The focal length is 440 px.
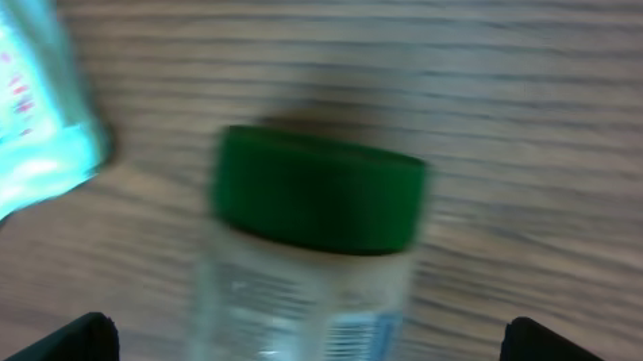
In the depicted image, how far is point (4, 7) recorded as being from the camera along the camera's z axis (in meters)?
0.15

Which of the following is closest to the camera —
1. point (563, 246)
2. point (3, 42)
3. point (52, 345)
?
point (52, 345)

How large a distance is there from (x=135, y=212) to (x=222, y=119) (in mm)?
53

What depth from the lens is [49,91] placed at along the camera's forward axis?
5.84 inches

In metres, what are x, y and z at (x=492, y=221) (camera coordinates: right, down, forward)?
(0.065, 0.015, 0.169)

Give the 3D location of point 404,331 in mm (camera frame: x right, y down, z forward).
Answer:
(33, 61, 177)

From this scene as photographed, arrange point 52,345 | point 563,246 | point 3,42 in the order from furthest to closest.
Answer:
point 563,246, point 3,42, point 52,345

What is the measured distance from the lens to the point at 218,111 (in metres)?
0.17

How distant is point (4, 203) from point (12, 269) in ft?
0.12

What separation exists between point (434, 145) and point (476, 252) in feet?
0.15

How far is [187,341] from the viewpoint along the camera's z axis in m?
0.18

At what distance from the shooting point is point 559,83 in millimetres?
161

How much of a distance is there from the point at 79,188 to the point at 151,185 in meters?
0.03

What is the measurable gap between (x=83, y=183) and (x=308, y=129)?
9.6cm

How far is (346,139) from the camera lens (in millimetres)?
168

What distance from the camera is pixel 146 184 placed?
17.6 cm

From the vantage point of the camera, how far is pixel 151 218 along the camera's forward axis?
0.583 feet

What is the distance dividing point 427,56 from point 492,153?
1.72 inches

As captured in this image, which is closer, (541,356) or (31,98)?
(541,356)

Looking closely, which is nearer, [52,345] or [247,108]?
[52,345]

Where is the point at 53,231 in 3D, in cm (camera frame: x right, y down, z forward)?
(-11.3, 2.2, 18.1)

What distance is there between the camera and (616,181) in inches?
6.46

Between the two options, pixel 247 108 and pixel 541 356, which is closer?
pixel 541 356
